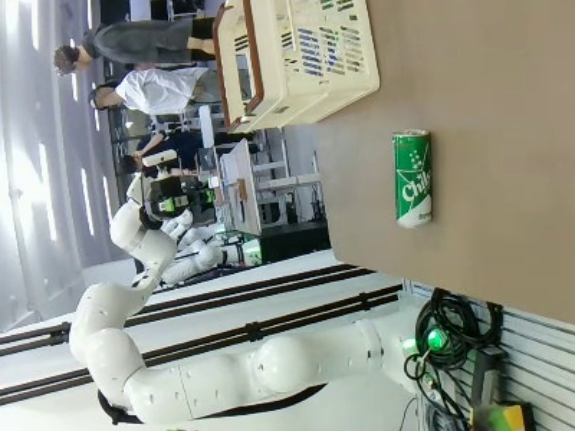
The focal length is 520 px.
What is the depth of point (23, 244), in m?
3.809
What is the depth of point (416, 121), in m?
0.728
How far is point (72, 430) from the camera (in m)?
1.623
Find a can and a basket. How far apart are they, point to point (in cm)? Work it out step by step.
Can: at (410, 144), depth: about 69.5 cm
Basket: at (292, 29), depth: about 73.4 cm
Offset across the image: about 26.6 cm
Depth offset = 73.4 - 69.5 = 3.9 cm
Distance = sqrt(offset across the image^2 + depth offset^2) = sqrt(26.6^2 + 3.9^2) = 26.9 cm
